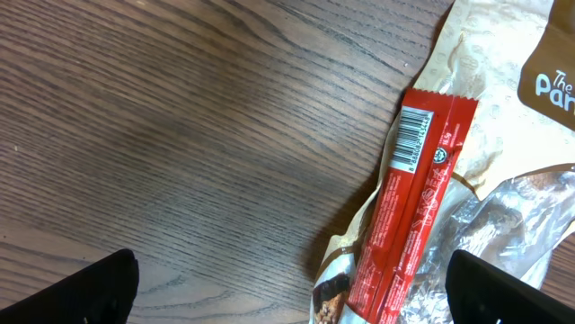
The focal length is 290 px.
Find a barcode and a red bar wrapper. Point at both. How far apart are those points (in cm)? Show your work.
Barcode: at (416, 117), depth ≈ 14.9 cm
Red bar wrapper: at (428, 148), depth ≈ 14.5 cm
Gap in the image plane ≈ 1.6 cm
Depth gap = 14.9 - 14.5 = 0.4 cm
Total distance = √(gap in the image plane² + depth gap²) = √(1.6² + 0.4²) = 1.6 cm
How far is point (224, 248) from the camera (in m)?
0.176
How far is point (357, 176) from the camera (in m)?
0.169
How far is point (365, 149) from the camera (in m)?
0.165
